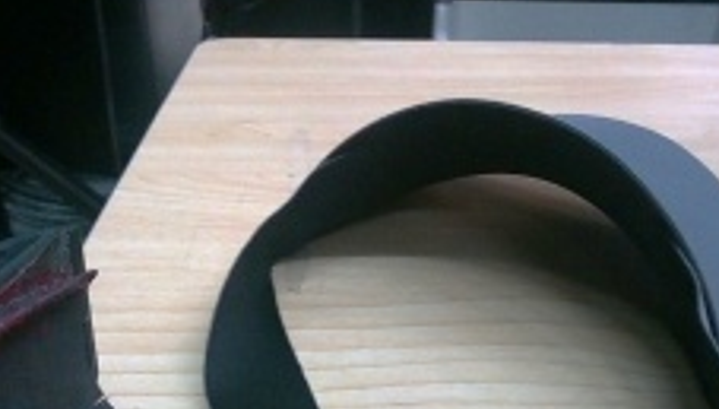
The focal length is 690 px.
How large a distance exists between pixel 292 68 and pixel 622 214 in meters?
0.31

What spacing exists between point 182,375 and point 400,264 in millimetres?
91

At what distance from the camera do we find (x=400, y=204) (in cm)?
29.3

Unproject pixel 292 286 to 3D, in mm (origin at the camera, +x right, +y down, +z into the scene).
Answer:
(-23, 29, 242)

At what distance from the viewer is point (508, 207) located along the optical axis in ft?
0.97

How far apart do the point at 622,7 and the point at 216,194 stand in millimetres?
1704

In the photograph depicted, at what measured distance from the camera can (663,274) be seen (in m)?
0.19

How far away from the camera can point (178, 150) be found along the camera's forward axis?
0.34m

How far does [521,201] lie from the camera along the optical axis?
0.30 m

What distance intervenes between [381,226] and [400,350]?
0.07 meters

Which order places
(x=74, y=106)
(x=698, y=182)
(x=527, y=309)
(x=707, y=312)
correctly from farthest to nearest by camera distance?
(x=74, y=106)
(x=698, y=182)
(x=527, y=309)
(x=707, y=312)

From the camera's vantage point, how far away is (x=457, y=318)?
0.23m

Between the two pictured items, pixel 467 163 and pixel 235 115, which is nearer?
pixel 467 163

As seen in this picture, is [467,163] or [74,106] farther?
[74,106]

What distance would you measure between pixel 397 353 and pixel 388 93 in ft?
0.80

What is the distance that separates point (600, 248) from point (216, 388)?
0.16 metres

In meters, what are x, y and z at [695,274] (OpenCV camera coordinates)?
(0.082, 0.017, 0.166)

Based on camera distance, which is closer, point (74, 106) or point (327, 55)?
point (327, 55)

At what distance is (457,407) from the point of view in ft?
0.63

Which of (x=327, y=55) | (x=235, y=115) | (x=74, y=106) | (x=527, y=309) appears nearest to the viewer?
(x=527, y=309)

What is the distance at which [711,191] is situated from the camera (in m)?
0.27

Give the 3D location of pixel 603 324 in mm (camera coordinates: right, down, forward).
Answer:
(81, 40, 226)

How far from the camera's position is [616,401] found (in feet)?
0.64
